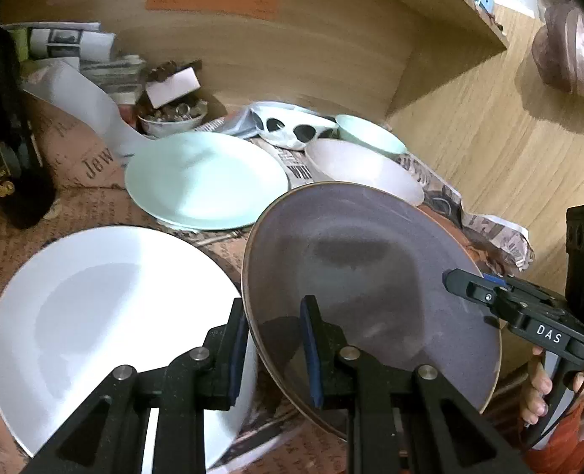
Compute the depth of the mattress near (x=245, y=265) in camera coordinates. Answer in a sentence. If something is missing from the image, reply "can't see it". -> can't see it
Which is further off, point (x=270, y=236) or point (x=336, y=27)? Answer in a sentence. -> I think point (x=336, y=27).
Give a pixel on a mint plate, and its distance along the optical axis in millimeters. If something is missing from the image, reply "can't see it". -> (x=209, y=180), 278 millimetres
